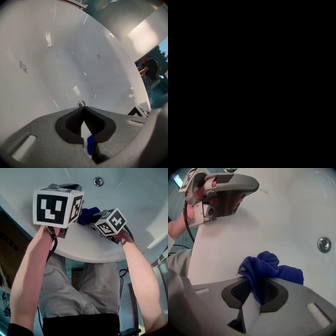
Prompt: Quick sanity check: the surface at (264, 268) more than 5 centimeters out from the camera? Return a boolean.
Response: true

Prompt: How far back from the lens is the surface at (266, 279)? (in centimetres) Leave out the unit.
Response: 8.2

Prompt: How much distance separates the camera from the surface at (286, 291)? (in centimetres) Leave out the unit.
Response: 4.4

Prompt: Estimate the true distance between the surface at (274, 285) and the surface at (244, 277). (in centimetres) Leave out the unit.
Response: 5.7

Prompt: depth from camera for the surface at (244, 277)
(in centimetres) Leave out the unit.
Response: 9.2

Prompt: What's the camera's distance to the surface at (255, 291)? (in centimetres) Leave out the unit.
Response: 9.3

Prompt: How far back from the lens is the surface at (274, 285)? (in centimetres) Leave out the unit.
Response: 6.1

